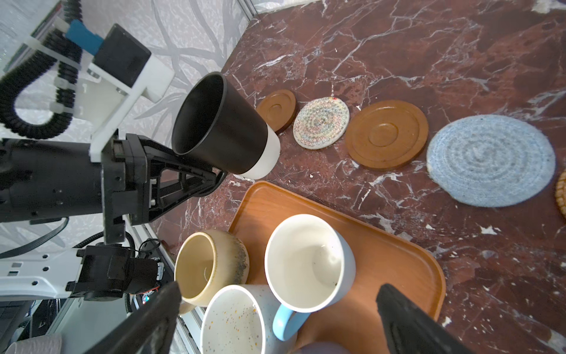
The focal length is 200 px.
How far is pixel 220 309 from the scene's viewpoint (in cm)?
25.1

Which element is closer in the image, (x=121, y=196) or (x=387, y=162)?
(x=121, y=196)

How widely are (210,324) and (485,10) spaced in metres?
0.556

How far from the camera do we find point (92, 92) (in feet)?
0.485

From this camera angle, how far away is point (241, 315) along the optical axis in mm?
283

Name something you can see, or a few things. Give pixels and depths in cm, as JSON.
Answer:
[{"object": "light blue cup", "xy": [306, 263], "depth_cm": 27.0}, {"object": "black cup", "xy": [220, 128], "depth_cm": 18.2}, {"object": "tray", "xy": [382, 251], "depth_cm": 25.0}]

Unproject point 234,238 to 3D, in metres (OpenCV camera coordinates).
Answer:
(-0.064, 0.089, 0.316)

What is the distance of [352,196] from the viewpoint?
297 millimetres

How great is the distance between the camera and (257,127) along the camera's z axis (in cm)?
21.9

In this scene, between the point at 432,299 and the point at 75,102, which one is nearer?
the point at 75,102

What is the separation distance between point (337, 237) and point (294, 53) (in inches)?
18.11

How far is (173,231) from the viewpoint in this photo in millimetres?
485

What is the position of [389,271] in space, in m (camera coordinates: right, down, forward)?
(0.137, 0.104, 0.239)

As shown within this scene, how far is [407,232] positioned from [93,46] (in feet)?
1.130

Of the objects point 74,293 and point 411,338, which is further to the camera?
point 74,293

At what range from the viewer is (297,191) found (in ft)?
1.144

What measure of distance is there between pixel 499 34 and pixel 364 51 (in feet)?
0.591

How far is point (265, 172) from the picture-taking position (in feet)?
0.838
